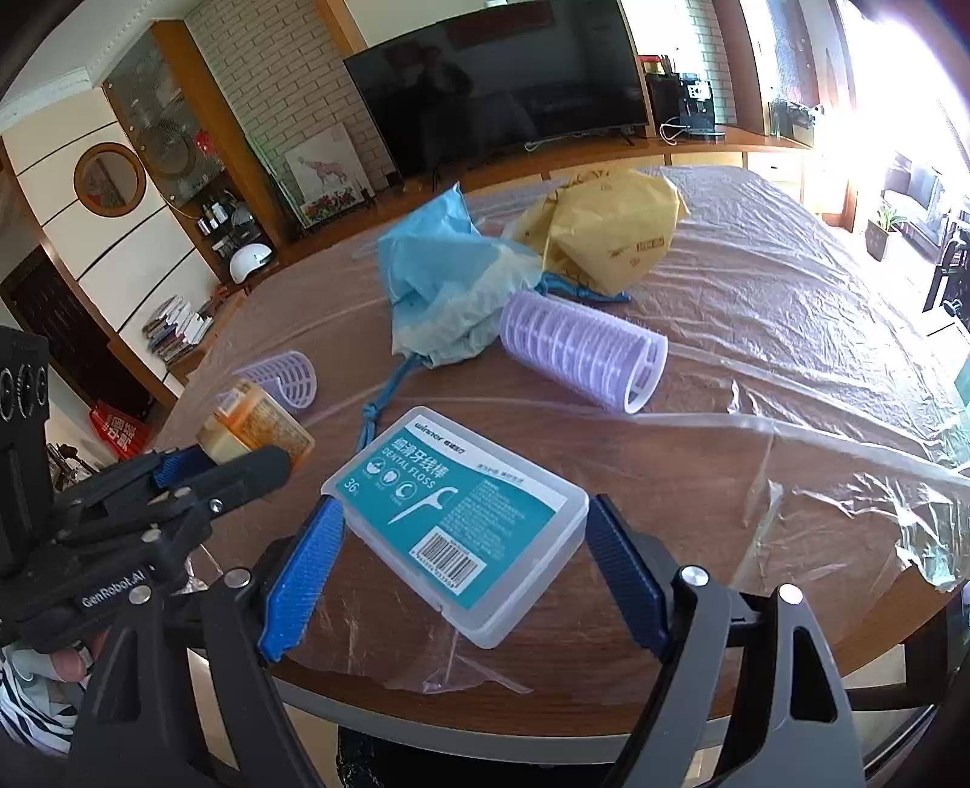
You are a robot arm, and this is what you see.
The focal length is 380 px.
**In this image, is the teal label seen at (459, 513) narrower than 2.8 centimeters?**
no

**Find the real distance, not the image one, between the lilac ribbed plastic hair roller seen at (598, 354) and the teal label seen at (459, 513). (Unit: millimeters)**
79 millimeters

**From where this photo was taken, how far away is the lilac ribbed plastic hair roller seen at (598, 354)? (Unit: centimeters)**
13.8 centimeters

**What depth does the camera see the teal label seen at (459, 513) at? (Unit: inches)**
4.3 inches

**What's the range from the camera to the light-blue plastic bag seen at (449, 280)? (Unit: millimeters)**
187 millimeters

